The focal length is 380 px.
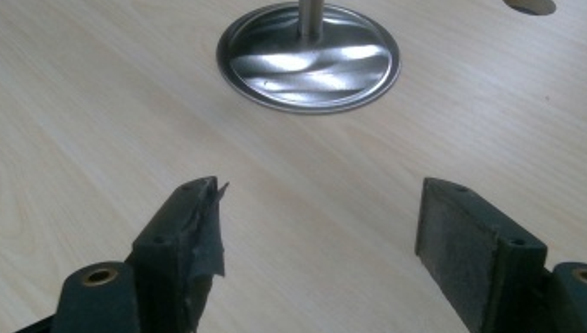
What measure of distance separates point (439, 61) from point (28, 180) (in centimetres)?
30.3

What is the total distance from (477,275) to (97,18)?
35.7cm

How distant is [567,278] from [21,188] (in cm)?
25.7

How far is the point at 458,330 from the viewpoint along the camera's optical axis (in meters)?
0.179

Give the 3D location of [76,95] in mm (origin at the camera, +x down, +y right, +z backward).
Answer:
(-51, -155, -265)

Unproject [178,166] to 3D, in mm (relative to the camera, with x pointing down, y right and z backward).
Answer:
(0, -71, -231)

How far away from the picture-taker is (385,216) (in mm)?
216

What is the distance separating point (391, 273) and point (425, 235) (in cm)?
10.6

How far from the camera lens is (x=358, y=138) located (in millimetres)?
251

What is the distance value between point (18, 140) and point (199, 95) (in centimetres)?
12.0

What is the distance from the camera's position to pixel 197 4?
342mm

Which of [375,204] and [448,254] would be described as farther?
[375,204]

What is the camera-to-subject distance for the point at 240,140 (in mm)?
245

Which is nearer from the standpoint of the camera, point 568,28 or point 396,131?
point 396,131

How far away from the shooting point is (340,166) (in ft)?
0.776

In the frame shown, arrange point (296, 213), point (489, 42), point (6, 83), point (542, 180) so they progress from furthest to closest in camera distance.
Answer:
point (489, 42) → point (6, 83) → point (542, 180) → point (296, 213)

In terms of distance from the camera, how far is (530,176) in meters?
0.238

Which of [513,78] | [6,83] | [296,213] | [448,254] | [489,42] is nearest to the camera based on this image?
[448,254]

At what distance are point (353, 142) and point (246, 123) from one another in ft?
0.239

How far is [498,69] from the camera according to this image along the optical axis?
30.2 cm

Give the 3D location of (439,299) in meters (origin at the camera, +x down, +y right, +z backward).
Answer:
(0.067, 0.073, -0.188)

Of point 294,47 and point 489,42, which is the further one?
point 489,42

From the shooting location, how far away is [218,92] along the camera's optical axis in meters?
0.272
